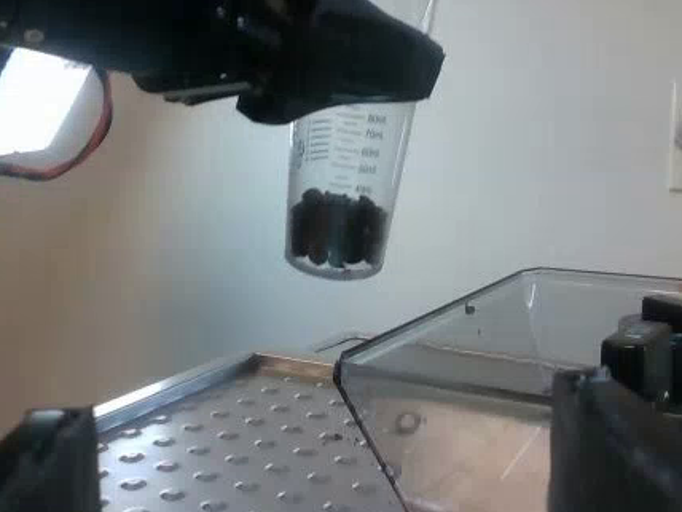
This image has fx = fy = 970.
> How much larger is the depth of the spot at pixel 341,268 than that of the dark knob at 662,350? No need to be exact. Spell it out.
Seventy-six millimetres
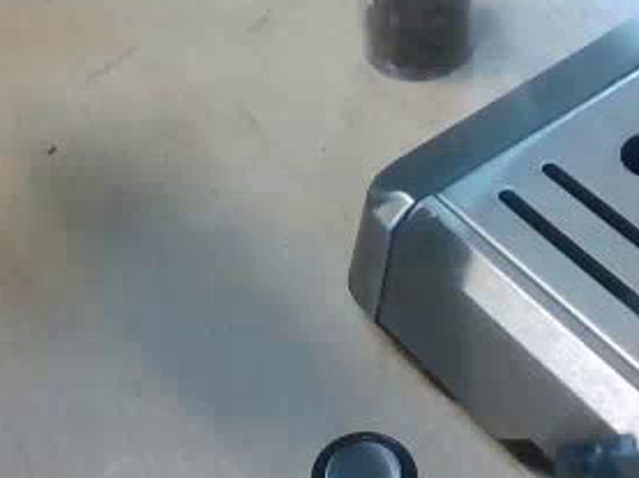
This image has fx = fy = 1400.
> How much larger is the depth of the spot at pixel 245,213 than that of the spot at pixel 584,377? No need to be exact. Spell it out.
One hundred twenty-five millimetres
